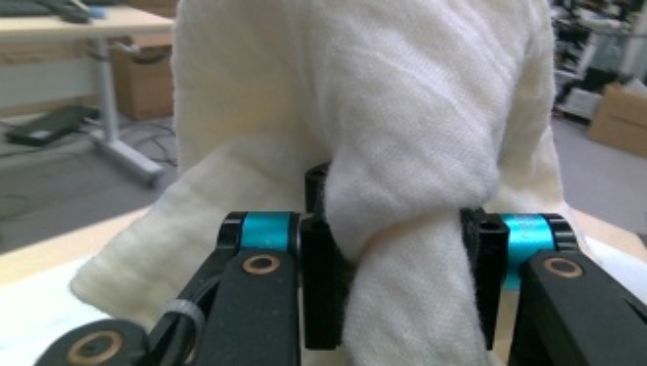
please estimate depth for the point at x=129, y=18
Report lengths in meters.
approximately 1.474 m
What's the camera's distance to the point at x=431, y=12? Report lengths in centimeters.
approximately 8.1 cm
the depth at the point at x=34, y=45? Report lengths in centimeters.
approximately 169.2 cm
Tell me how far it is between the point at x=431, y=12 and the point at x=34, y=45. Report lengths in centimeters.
approximately 203.9 cm
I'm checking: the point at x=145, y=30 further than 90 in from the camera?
no
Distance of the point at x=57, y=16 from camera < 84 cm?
no
